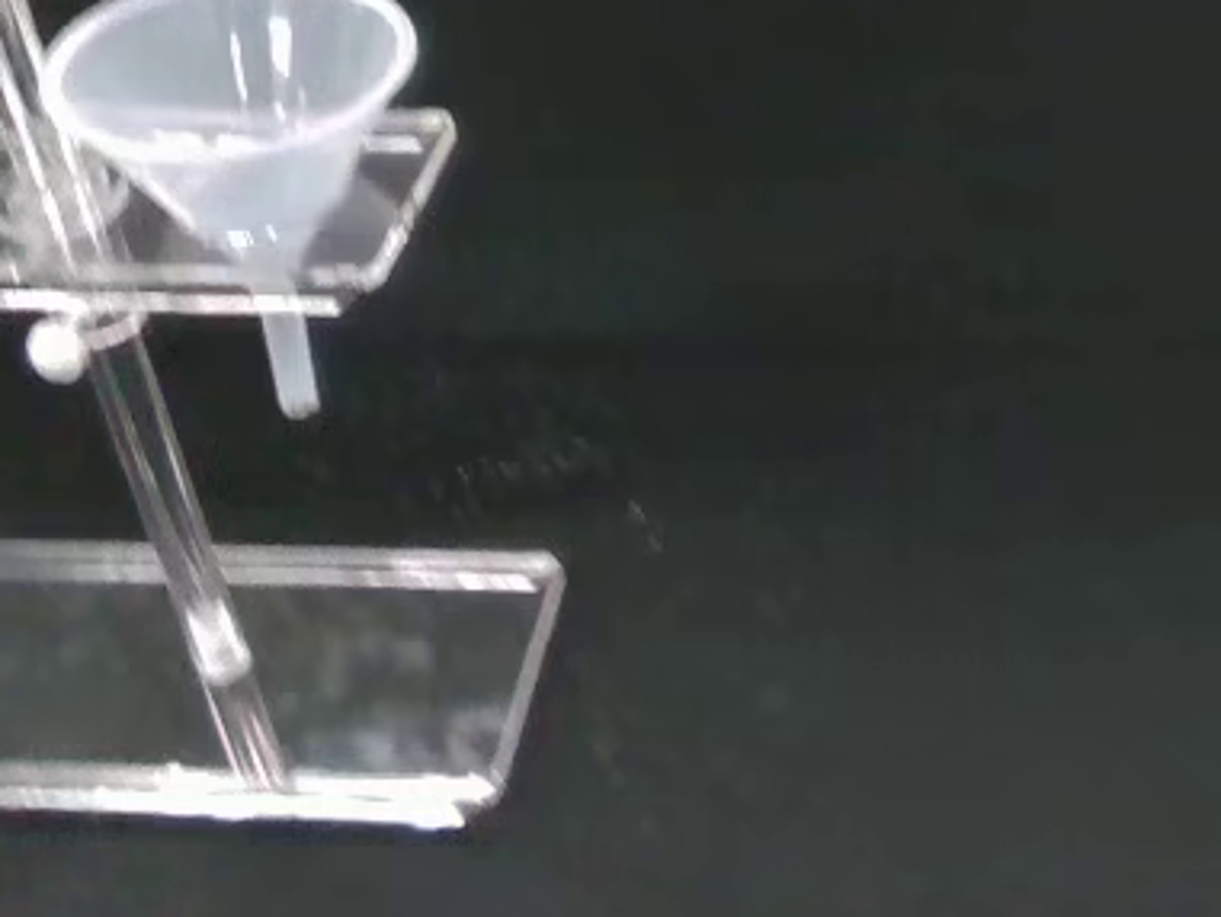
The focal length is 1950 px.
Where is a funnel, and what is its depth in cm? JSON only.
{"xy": [229, 84], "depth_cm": 52.3}
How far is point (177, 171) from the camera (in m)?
0.482
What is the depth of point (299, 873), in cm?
56.4
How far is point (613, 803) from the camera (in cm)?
57.6
